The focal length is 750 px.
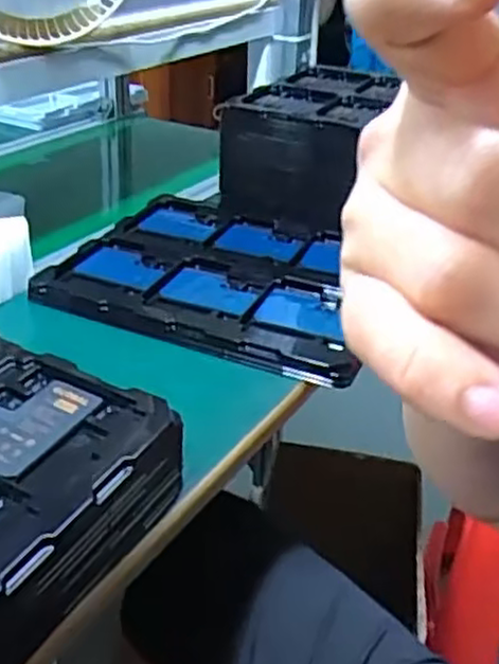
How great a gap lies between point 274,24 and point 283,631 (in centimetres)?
78.5

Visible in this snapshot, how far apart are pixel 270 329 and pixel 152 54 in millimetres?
376

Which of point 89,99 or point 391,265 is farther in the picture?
point 89,99

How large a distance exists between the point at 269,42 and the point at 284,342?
0.554 meters

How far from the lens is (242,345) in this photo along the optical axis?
2.115 feet

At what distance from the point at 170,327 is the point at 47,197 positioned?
1.940 ft

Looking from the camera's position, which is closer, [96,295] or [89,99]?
[96,295]

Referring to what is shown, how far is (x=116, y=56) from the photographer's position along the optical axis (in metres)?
0.790

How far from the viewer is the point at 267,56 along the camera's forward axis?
3.278ft

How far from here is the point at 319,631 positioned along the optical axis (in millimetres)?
597

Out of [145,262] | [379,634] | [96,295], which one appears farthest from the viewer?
[145,262]

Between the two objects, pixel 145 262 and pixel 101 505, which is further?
pixel 145 262

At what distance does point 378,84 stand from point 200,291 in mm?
427

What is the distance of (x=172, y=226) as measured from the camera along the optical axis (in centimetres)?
85.8

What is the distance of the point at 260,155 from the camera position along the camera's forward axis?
92.0cm

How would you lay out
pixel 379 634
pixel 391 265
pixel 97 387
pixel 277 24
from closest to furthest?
pixel 391 265 < pixel 97 387 < pixel 379 634 < pixel 277 24

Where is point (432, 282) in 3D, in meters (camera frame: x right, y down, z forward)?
(0.035, -0.010, 0.145)

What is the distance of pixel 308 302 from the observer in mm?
726

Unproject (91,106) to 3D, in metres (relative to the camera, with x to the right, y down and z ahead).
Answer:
(-0.275, -0.393, 1.268)

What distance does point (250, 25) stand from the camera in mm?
980

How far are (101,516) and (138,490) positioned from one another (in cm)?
3.6

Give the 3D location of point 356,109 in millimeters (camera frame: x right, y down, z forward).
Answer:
(128, -266, 889)

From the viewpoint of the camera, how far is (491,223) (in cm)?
14.3
